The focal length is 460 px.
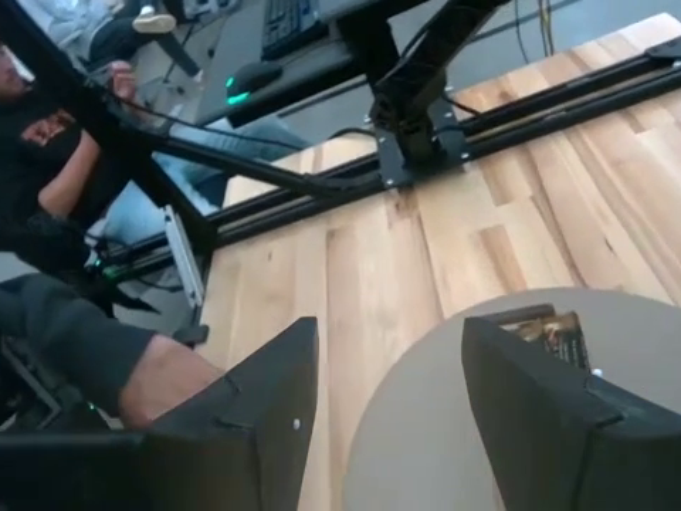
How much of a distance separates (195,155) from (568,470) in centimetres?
61.7

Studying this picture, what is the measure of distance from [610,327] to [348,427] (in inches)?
10.50

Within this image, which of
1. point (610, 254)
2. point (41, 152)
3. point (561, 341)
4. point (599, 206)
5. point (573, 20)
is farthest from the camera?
point (573, 20)

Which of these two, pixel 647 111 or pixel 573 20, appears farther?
pixel 573 20

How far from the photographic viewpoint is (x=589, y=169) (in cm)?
54.2

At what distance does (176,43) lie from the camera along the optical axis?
11.432ft

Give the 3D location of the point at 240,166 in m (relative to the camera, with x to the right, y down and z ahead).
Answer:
(-0.136, -0.121, 0.633)

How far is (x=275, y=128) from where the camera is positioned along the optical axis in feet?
3.123

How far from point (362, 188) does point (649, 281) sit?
0.377 metres

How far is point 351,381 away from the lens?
49.0cm

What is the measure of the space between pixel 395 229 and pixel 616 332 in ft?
0.949

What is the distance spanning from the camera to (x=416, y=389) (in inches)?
17.81

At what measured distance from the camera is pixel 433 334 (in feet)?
1.590

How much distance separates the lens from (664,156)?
0.510 metres

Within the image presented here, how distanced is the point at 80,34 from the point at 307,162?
3194mm

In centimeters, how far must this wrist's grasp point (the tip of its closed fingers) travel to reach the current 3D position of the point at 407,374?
37.7

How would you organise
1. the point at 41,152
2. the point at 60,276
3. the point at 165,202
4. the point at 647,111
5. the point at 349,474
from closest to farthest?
the point at 349,474
the point at 647,111
the point at 165,202
the point at 60,276
the point at 41,152

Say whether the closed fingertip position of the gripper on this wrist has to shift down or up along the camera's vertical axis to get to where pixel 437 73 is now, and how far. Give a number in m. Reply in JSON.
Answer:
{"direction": "up", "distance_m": 0.223}

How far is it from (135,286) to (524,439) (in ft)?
2.698

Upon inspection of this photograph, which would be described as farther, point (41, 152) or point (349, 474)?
point (41, 152)

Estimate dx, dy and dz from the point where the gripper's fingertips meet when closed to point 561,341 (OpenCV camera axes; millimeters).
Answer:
(157, 47, 240)

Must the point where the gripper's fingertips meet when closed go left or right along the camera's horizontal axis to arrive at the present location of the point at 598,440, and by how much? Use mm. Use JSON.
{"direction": "right", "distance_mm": 20}

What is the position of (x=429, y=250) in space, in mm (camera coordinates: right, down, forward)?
(109, -6, 563)

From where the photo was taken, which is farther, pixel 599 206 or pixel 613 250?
pixel 599 206

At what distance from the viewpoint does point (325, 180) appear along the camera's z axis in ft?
2.203

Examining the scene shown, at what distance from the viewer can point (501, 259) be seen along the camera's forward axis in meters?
0.512

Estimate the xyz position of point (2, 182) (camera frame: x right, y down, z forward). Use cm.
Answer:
(-93.6, -20.2, 128.5)
